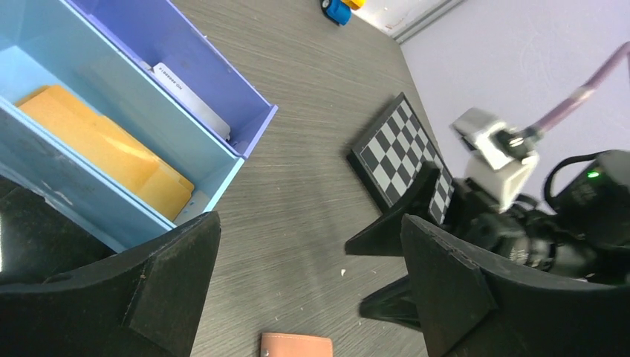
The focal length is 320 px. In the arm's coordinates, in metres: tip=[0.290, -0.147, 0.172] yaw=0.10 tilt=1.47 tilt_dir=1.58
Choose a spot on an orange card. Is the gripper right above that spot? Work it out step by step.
Orange card: pixel (104, 149)
Going straight down, the gripper lands at: (168, 282)
Gap right in the image ≈ -0.076 m
Gap up in the image ≈ 0.073 m
Image right, in the arm's axes = (cos(yaw), sin(yaw)) = (cos(0.10), sin(0.10)) = (0.995, 0.100)
Image up, in the arm's axes = (-sin(yaw), cos(yaw)) = (-0.100, 0.995)
Move = gap right × image right + gap up × image up = -0.076 × (0.995, 0.100) + 0.073 × (-0.100, 0.995) = (-0.083, 0.065) m
New position = tip + move = (0.290, -0.147) + (-0.083, 0.065) = (0.207, -0.082) m
Distance to move = √((-0.083)² + 0.065²) = 0.105 m
Lined up (within 0.02 m)? 0.105 ≥ 0.02, so no
